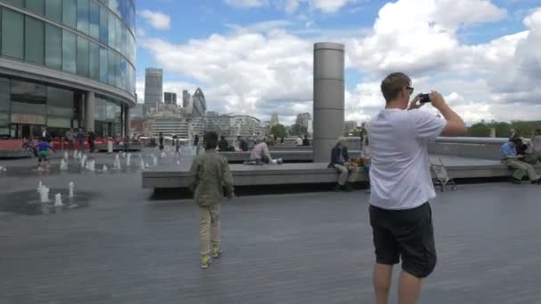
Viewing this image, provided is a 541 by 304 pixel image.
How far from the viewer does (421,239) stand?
2736 millimetres

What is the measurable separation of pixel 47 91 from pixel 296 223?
3343 cm

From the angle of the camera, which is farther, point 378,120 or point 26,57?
point 26,57

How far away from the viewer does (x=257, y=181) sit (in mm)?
10531

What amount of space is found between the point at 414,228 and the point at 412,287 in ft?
1.27

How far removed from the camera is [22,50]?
1136 inches

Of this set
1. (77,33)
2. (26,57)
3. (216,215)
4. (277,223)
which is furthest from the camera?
(77,33)

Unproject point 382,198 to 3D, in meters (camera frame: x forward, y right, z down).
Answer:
(2.83, 0.73, 0.31)

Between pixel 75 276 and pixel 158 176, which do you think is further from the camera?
pixel 158 176

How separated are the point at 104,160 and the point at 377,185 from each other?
937 inches

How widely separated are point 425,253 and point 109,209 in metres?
7.50

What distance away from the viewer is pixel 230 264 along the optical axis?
5.12 meters

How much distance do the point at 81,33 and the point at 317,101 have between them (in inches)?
1041

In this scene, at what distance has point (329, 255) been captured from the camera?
18.0 feet

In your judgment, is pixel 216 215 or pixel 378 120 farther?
pixel 216 215

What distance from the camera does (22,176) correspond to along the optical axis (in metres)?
15.3

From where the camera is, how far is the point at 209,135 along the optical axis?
517cm

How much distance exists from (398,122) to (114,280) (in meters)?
3.43

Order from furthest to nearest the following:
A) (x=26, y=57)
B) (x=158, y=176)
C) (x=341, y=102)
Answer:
1. (x=26, y=57)
2. (x=341, y=102)
3. (x=158, y=176)

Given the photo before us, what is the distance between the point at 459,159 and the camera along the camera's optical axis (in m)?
20.0

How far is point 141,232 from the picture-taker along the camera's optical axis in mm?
6754

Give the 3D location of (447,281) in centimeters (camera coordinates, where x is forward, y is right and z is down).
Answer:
(449, 185, 135)

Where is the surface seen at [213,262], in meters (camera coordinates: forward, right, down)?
(5.20, -0.69, 1.34)
